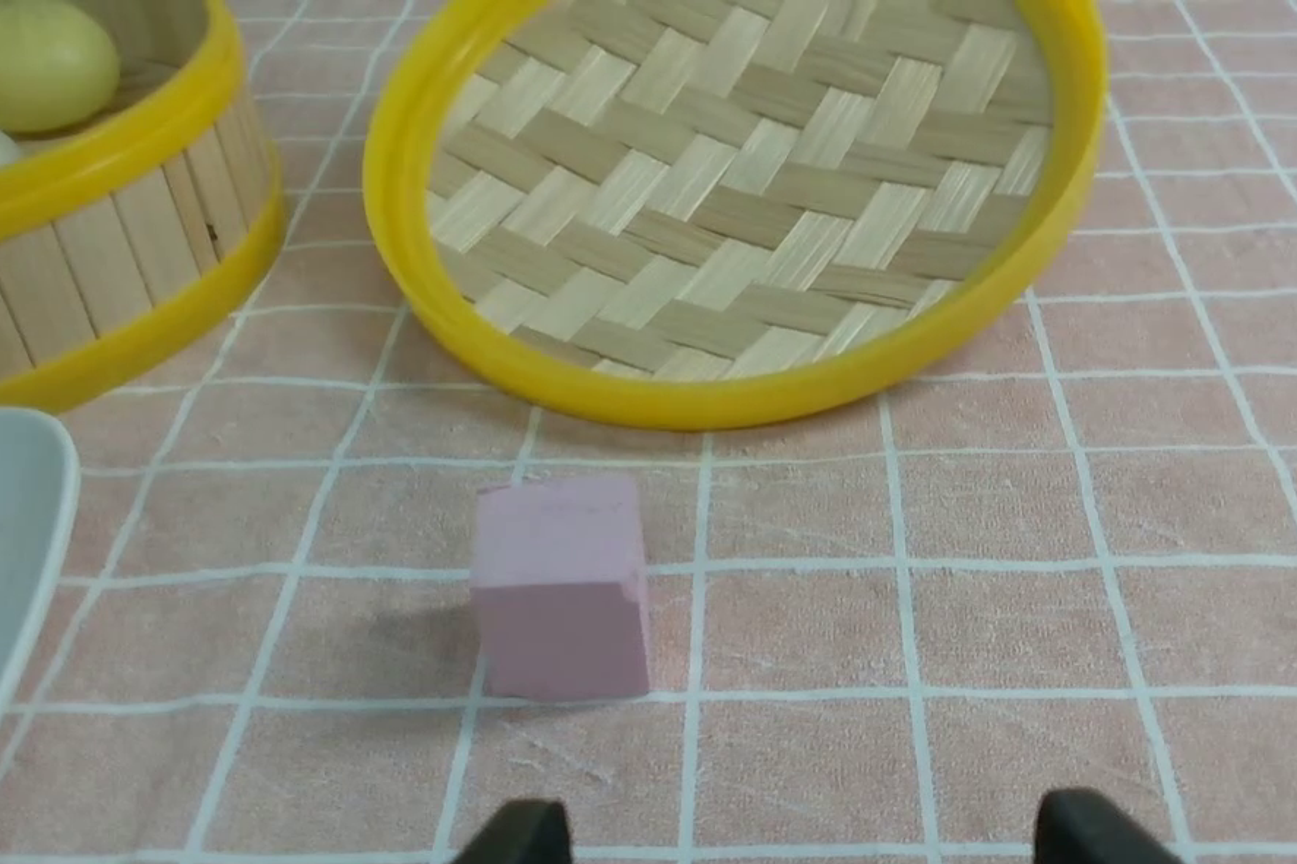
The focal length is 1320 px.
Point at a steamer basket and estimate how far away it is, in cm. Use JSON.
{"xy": [720, 199], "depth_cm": 40.8}
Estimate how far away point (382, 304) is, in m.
0.41
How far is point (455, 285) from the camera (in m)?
0.41
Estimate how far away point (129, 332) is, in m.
0.38
